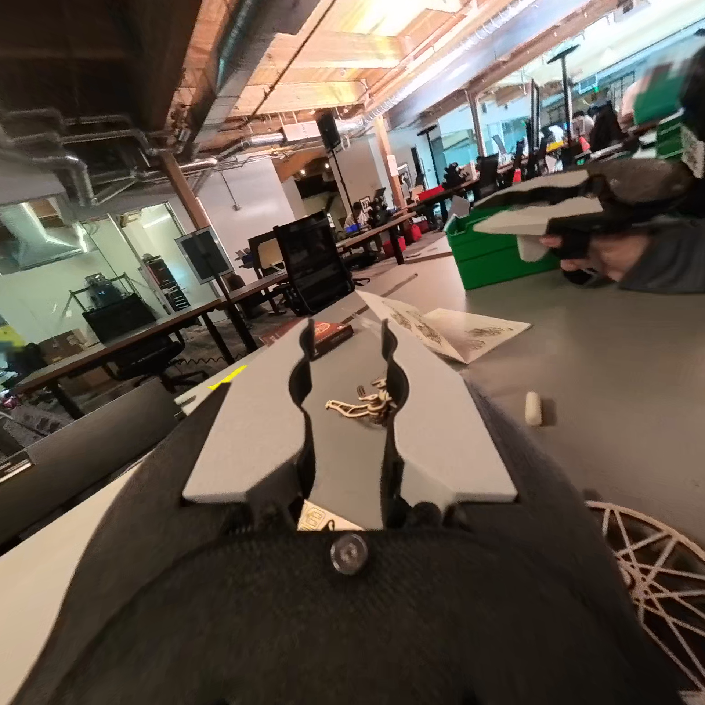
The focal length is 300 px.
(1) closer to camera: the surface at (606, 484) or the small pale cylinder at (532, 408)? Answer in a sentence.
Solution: The surface at (606, 484) is nearer.
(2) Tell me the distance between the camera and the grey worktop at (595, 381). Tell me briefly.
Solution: Depth: 21.6 cm.
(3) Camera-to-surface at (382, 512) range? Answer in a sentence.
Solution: Its depth is about 18.5 cm.
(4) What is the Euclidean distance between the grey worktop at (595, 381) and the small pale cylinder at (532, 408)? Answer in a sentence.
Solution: It comes to 5.6 cm.
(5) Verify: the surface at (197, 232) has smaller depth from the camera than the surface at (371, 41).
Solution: yes
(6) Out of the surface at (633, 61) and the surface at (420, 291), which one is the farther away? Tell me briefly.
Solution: The surface at (633, 61), I'd say.
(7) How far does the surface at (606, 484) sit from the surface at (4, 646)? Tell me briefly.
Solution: Straight line: 39.0 cm.
